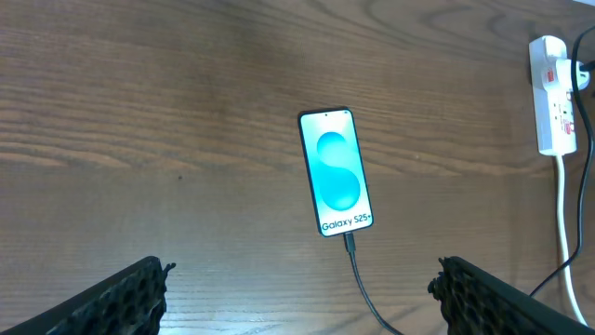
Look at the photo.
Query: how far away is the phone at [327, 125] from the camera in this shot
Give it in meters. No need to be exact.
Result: 0.39
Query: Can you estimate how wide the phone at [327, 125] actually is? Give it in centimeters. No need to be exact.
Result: 8
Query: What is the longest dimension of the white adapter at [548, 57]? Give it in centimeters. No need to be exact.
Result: 21
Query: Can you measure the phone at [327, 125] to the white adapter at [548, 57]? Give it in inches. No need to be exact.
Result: 17
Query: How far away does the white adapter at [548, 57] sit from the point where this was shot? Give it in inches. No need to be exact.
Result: 20
